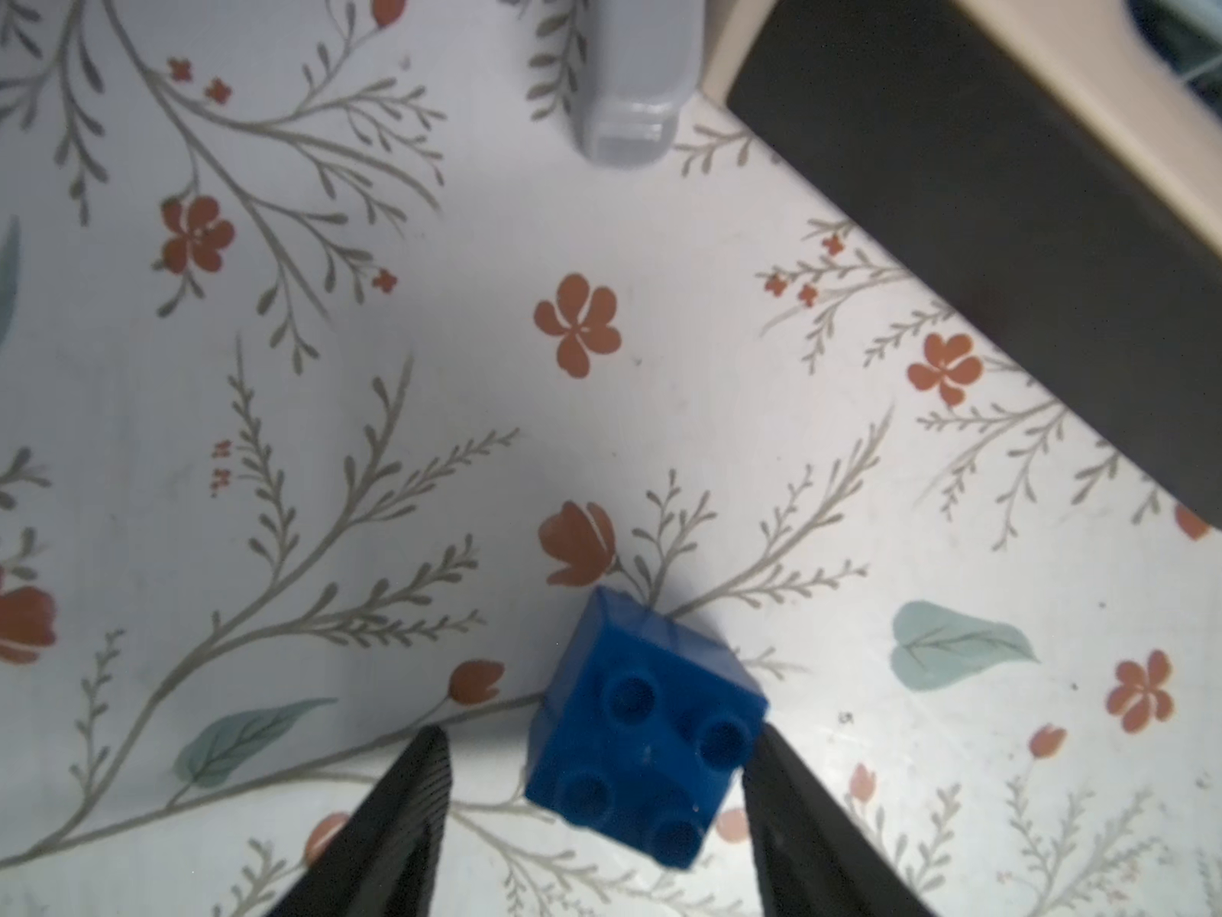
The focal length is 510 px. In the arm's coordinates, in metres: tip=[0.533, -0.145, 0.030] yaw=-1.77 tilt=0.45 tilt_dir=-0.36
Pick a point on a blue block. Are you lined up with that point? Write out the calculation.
Blue block: pixel (647, 724)
Where the gripper would land: (592, 749)
Gap right in the image ≈ 0.008 m
Gap up in the image ≈ 0.011 m
Image right, in the arm's axes = (cos(yaw), sin(yaw)) = (cos(-1.77), sin(-1.77)) = (-0.198, -0.980)
Image up, in the arm's axes = (-sin(yaw), cos(yaw)) = (0.980, -0.198)
Move = gap right · image right + gap up · image up = 0.008 · (-0.198, -0.980) + 0.011 · (0.980, -0.198) = (0.009, -0.010) m
Goal = tip + move = (0.533, -0.145) + (0.009, -0.010) = (0.542, -0.155) m
Distance to move = √(0.009² + (-0.010)²) = 0.013 m
Lined up (within 0.02 m)? 0.013 < 0.02, so yes
